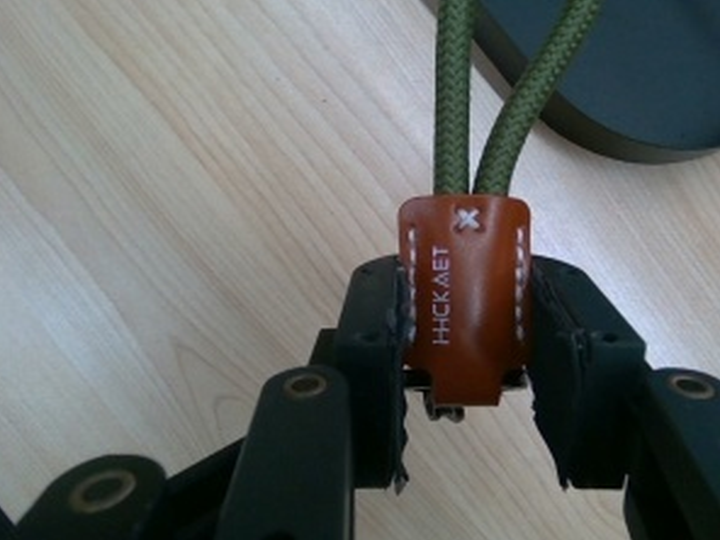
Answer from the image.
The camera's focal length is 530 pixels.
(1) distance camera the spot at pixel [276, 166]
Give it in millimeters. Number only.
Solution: 234
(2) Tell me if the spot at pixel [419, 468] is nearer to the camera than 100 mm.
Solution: No
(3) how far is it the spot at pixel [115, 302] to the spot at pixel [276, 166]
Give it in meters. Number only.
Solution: 0.090
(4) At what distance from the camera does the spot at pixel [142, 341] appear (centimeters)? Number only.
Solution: 23.7
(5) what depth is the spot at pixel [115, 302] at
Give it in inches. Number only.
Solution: 9.4
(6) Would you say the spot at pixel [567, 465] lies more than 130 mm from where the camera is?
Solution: No
